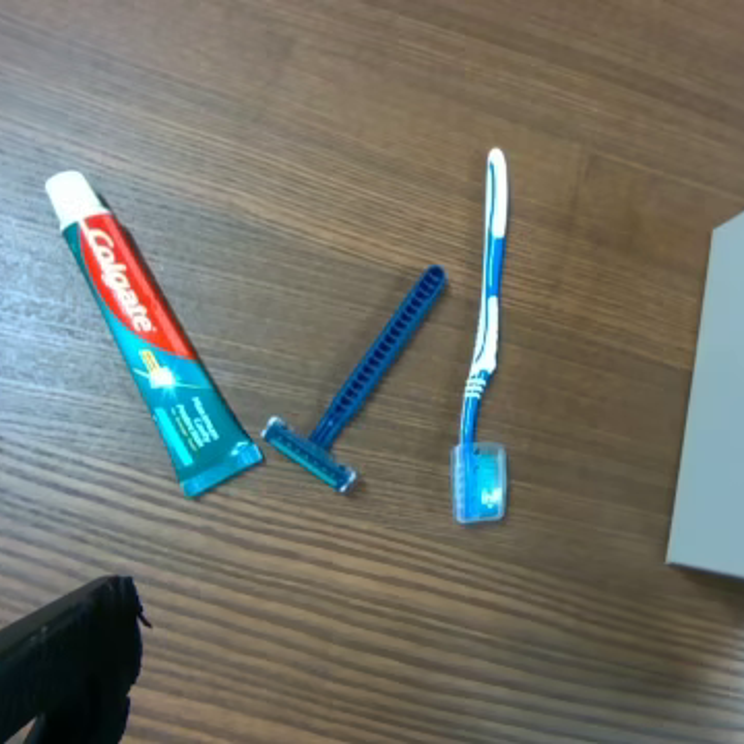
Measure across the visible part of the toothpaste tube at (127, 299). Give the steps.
Real span: about 14.6 cm
Edges: (58, 173), (225, 477)
Span in pixels = sqrt((225 - 58)^2 + (477 - 173)^2) = 347 px
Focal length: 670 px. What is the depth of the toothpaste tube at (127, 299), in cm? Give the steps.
Distance from the camera = focal length * real span / span in pixels = 670 * 14.6 / 347 = 28.2 cm
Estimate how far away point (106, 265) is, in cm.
27.8
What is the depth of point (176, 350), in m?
0.28
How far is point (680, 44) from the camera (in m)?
0.39
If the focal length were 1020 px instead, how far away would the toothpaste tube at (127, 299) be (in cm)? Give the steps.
Distance from the camera = focal length * real span / span in pixels = 1020 * 14.6 / 347 = 42.9 cm
